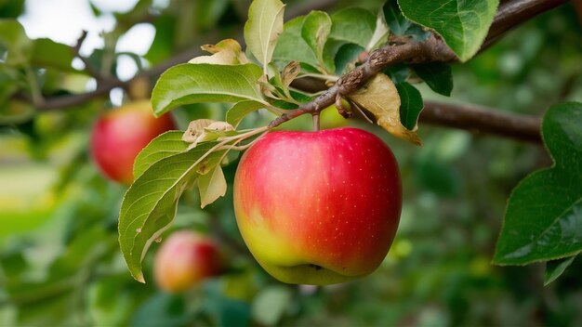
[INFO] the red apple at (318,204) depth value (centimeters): 48.8
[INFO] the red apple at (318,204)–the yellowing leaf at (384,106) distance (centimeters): 5.6
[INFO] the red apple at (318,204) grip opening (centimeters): 7.9
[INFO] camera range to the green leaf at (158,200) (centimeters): 48.6
